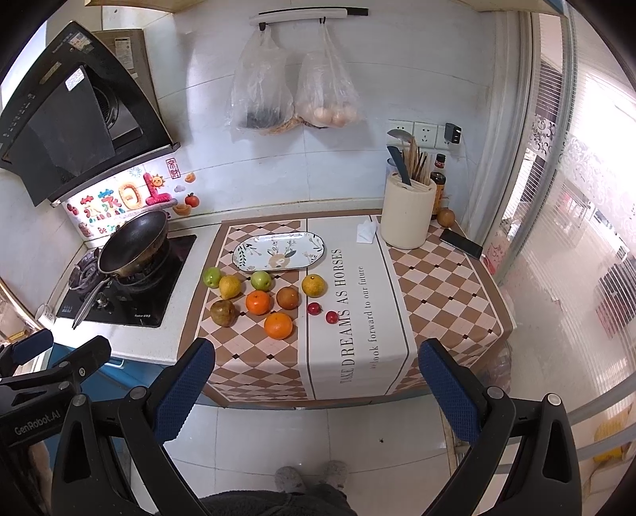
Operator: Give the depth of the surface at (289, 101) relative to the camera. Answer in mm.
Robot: about 542 millimeters
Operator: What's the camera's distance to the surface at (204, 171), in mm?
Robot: about 735 millimeters
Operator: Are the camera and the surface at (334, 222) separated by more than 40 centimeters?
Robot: yes
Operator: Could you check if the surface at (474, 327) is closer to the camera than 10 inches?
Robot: no
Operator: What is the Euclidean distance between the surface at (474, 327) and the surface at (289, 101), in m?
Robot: about 0.762 meters
